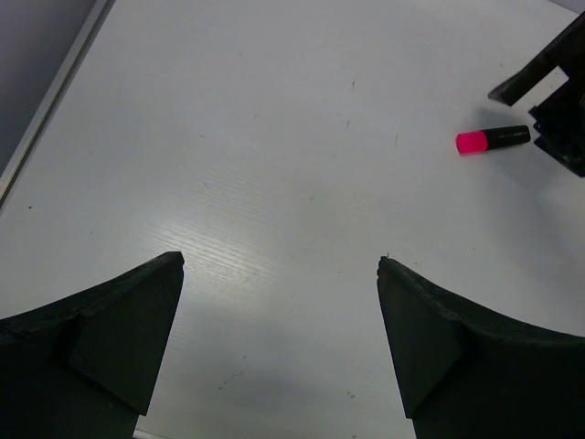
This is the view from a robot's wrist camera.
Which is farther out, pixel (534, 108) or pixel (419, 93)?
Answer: Between pixel (534, 108) and pixel (419, 93), the object deeper in the scene is pixel (419, 93).
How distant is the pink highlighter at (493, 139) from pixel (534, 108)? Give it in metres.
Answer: Pixel (534, 108) and the pink highlighter at (493, 139) are 0.095m apart.
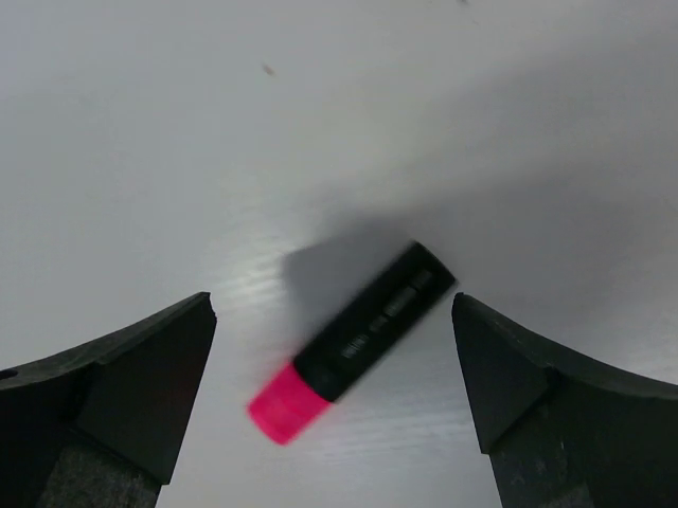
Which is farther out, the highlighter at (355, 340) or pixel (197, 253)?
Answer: Between the highlighter at (355, 340) and pixel (197, 253), the object deeper in the scene is pixel (197, 253).
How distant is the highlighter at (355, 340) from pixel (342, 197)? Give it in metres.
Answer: Pixel (342, 197) and the highlighter at (355, 340) are 0.059m apart.
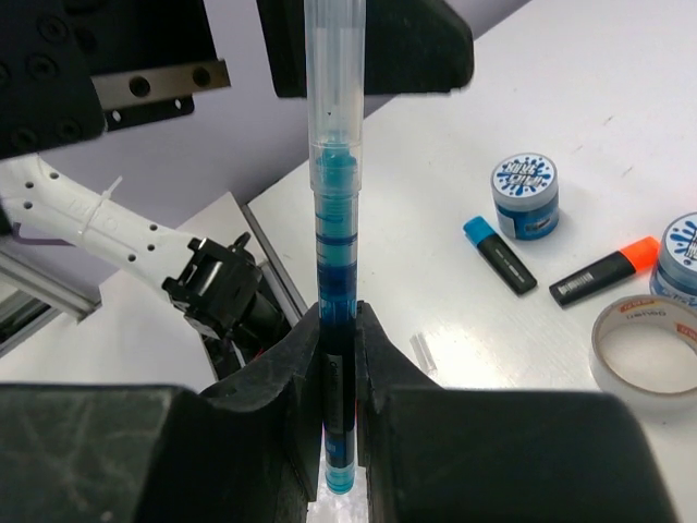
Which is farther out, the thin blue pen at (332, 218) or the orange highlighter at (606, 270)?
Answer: Between the thin blue pen at (332, 218) and the orange highlighter at (606, 270), the object deeper in the scene is the orange highlighter.
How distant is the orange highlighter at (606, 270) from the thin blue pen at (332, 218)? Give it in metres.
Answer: The thin blue pen at (332, 218) and the orange highlighter at (606, 270) are 0.388m apart.
